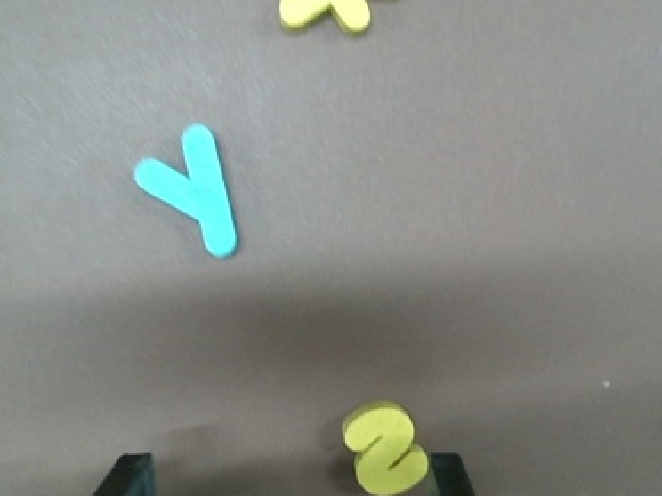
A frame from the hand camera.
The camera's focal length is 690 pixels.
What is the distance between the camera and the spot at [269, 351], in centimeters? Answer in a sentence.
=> From the lens, the spot at [269, 351] is about 19.4 cm away.
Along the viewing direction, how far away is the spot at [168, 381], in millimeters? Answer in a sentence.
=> The estimated depth of the spot at [168, 381] from the camera is 191 mm.
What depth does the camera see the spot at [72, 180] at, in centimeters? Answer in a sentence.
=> The spot at [72, 180] has a depth from the camera of 18.5 cm.
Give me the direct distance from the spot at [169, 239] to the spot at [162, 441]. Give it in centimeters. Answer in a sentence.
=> The distance from the spot at [169, 239] to the spot at [162, 441] is 5.6 cm.
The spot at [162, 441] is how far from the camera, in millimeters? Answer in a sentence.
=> The spot at [162, 441] lies at roughly 191 mm from the camera.
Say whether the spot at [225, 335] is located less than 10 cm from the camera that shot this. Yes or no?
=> no
